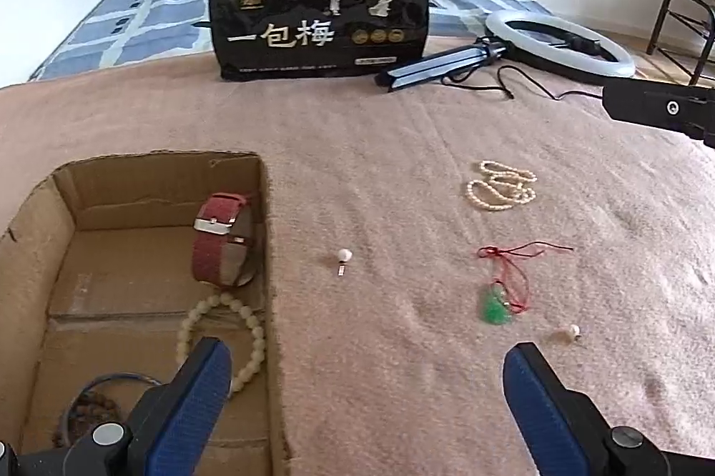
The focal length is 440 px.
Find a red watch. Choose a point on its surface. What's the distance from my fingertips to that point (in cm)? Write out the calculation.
Where the fingertips would meet: at (361, 345), depth ≈ 13.1 cm
Red watch: at (224, 242), depth ≈ 23.0 cm
Ahead = object depth - fingertip depth = 23.0 - 13.1 = 9.9 cm
Right of the fingertips ≈ -7.4 cm
Down from the fingertips ≈ -2.8 cm
Straight-line distance = sqrt(ahead^2 + right^2 + down^2) = sqrt(9.9^2 + (-7.4)^2 + (-2.8)^2) = 12.7 cm
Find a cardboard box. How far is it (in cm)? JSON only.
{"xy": [89, 287], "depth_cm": 25.7}
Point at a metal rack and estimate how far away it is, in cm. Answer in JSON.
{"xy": [704, 26], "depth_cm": 138.3}
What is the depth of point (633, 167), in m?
0.404
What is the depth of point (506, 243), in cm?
31.9
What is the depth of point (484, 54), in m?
0.518
